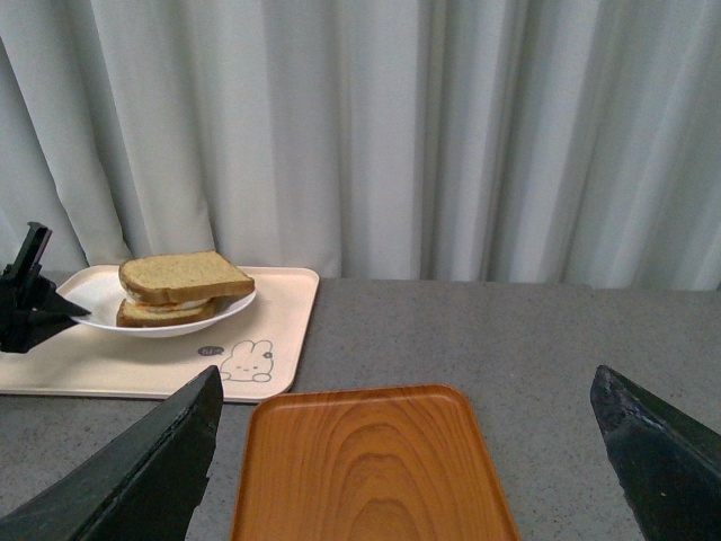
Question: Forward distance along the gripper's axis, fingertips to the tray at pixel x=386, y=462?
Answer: The fingertips would come level with the tray at pixel x=386, y=462 after a forward move of 0.190 m.

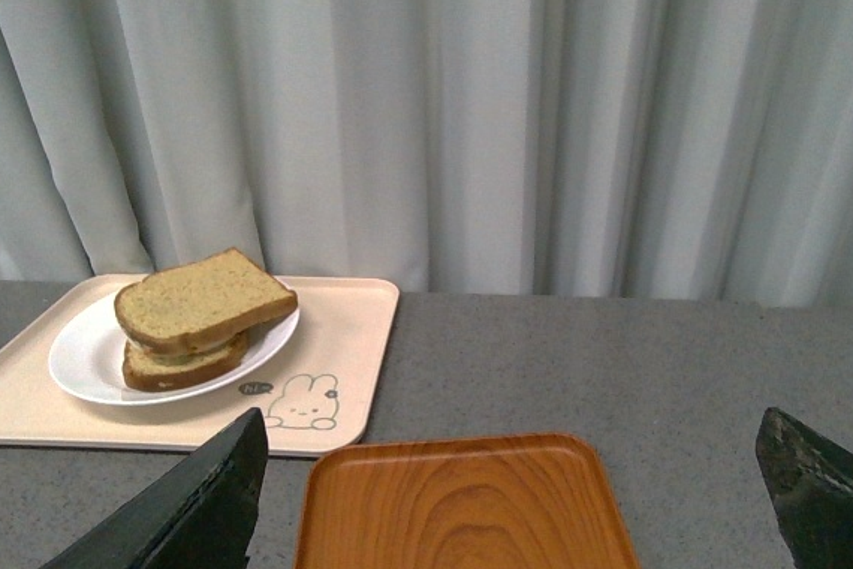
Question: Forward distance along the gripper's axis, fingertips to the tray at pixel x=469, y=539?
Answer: The fingertips would come level with the tray at pixel x=469, y=539 after a forward move of 0.189 m.

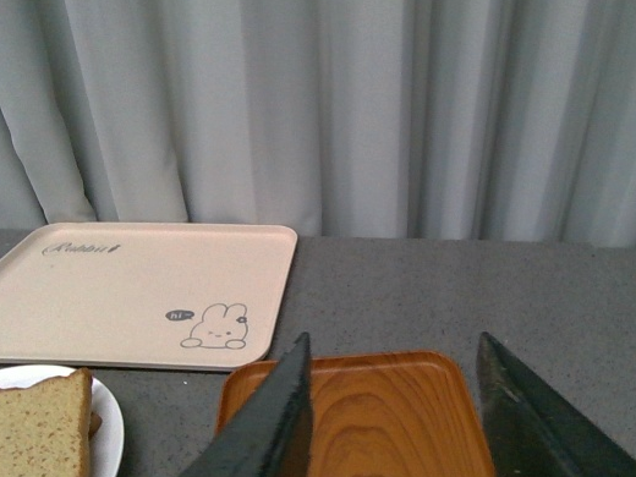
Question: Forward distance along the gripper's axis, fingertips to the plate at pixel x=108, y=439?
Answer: The fingertips would come level with the plate at pixel x=108, y=439 after a forward move of 0.172 m.

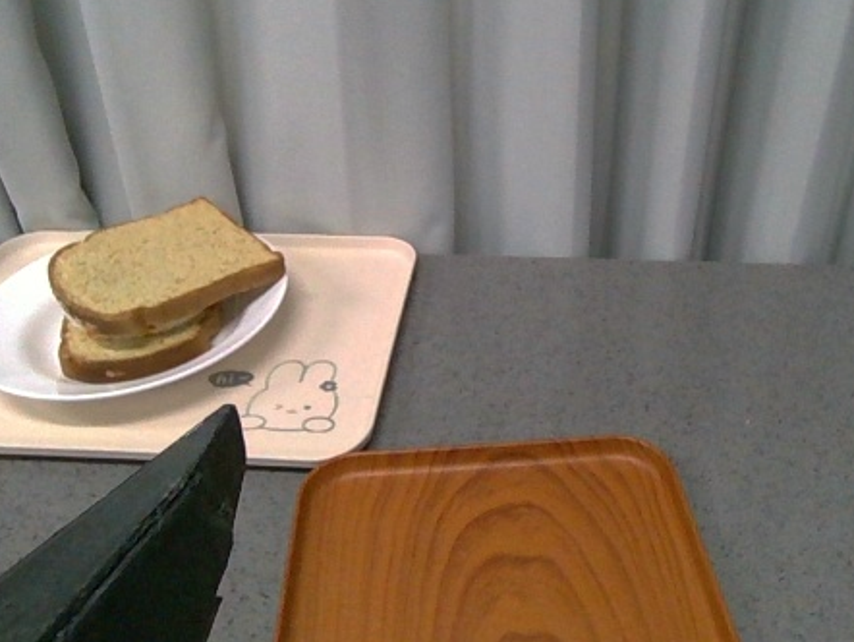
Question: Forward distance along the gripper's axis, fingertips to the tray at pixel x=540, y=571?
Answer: The fingertips would come level with the tray at pixel x=540, y=571 after a forward move of 0.191 m.

